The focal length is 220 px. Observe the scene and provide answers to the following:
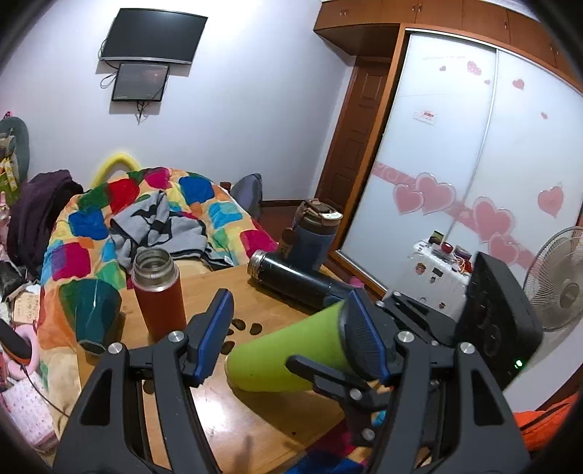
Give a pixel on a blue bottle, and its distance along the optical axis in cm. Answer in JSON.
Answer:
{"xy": [313, 233], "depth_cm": 38.8}

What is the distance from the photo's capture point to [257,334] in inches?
12.33

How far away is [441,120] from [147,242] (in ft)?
5.473

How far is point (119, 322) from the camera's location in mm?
246

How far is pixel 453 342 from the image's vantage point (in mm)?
136

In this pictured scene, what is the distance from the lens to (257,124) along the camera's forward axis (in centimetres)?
192.7

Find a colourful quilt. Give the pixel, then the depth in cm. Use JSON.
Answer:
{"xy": [124, 193], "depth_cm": 65.5}

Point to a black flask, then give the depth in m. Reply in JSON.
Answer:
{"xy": [299, 280], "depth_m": 0.374}

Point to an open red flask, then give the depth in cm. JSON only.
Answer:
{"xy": [160, 291], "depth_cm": 20.6}

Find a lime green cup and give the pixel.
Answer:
(287, 353)

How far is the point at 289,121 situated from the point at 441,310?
2.138 metres

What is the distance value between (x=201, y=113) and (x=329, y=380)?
6.439 feet

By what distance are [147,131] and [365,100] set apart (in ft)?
7.213

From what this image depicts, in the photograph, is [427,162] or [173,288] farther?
[427,162]

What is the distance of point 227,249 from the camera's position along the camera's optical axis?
765mm

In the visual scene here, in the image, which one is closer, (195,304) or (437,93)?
(195,304)

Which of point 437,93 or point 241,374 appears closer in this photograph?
point 241,374

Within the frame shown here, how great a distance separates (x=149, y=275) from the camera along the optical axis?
0.201 meters

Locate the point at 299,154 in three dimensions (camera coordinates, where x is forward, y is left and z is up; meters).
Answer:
(2.447, -0.088, 0.938)

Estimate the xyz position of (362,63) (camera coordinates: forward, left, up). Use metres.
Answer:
(1.975, -0.841, 2.064)

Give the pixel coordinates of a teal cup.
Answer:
(91, 310)

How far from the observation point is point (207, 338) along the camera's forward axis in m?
0.074

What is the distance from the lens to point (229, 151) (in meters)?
1.912
